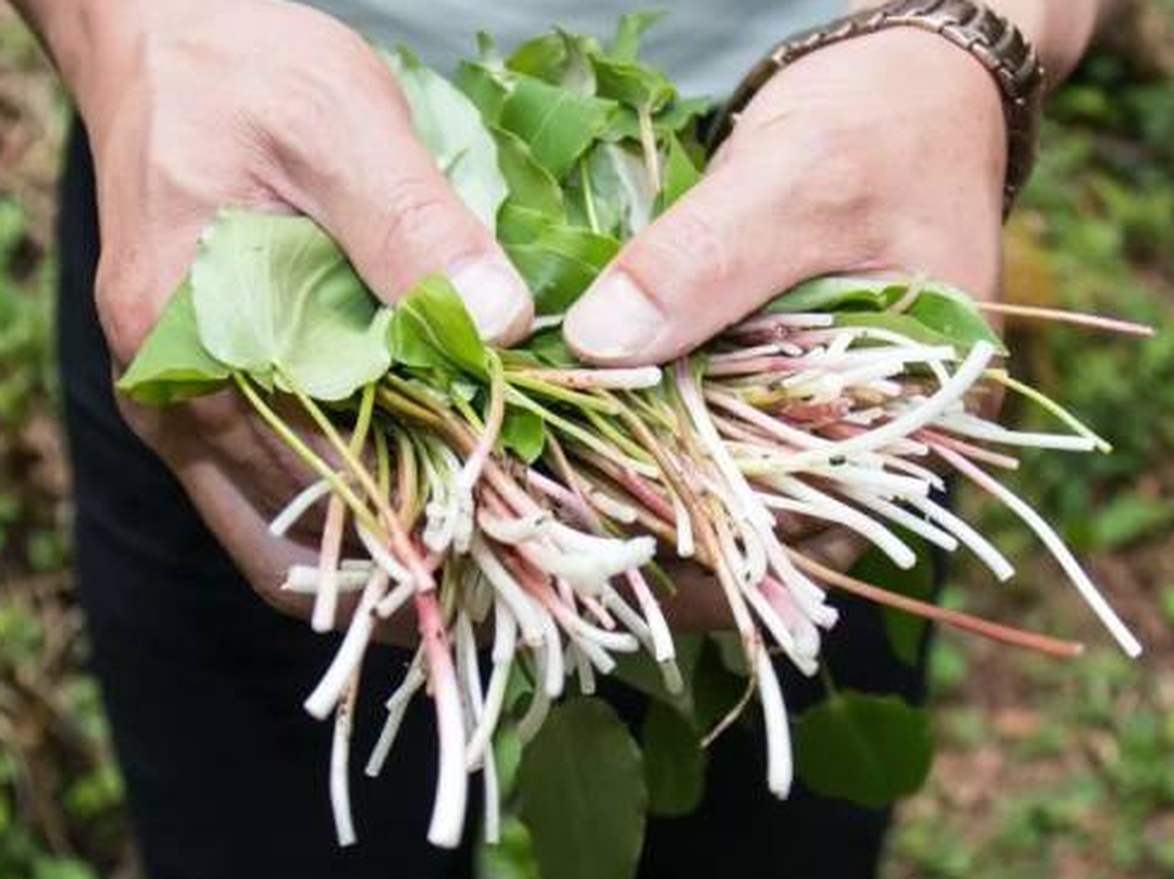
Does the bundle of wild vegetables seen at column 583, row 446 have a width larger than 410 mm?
No.
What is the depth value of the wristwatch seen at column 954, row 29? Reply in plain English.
The picture puts the wristwatch seen at column 954, row 29 at a depth of 646 mm.
